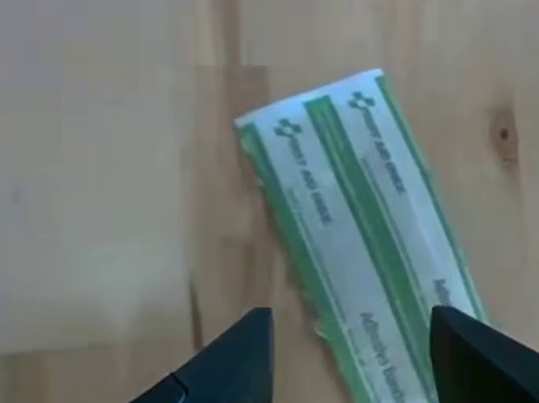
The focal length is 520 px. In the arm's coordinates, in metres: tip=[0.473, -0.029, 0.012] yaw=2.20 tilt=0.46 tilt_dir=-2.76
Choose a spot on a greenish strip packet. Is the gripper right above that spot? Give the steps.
Greenish strip packet: at (356, 250)
Going straight down, the gripper lands at: (348, 329)
Offset right in the image ~ 0.002 m
Offset up in the image ~ 0.020 m
Image right, in the arm's axes = (cos(yaw), sin(yaw)) = (cos(2.20), sin(2.20)) = (-0.589, 0.808)
Image up, in the arm's axes = (-sin(yaw), cos(yaw)) = (-0.808, -0.589)
Move = offset right * image right + offset up * image up = 0.002 * (-0.589, 0.808) + 0.020 * (-0.808, -0.589) = (-0.017, -0.010) m
New position = tip + move = (0.473, -0.029) + (-0.017, -0.010) = (0.456, -0.039) m
Length of the move = sqrt((-0.017)**2 + (-0.010)**2) = 0.01972 m
Lined up (within 0.02 m)? 0.01972 < 0.02, so yes
